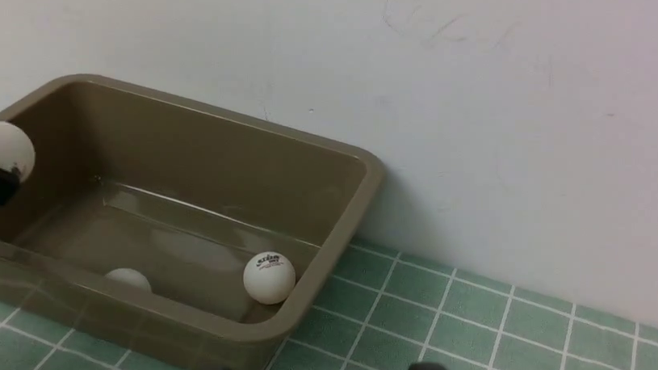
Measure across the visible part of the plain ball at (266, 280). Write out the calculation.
Physical span ≈ 4.0 cm
Edges: (251, 296), (288, 259)
Span in pixels = √((288 − 251)² + (296 − 259)²) = 52 px
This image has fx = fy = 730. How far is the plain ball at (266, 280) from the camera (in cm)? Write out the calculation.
Depth = focal length × physical span ÷ span in pixels = 730 × 4.0 ÷ 52 = 56.2 cm
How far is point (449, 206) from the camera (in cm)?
58.7
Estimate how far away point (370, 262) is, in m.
0.615
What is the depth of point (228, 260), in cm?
60.4
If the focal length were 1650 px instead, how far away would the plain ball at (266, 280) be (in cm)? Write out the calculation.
Depth = focal length × physical span ÷ span in pixels = 1650 × 4.0 ÷ 52 = 126.9 cm
